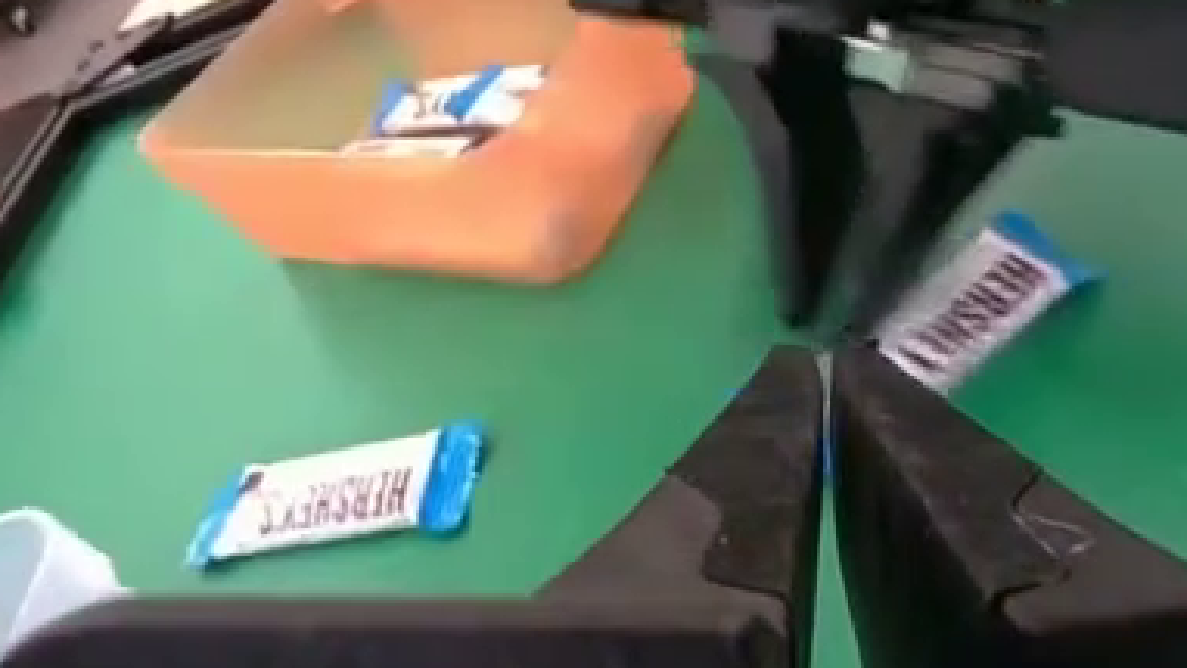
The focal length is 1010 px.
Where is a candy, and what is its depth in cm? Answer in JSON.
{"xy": [992, 302], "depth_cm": 26.0}
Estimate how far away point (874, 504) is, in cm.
8.2
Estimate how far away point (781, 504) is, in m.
0.070
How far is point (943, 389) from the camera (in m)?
0.257
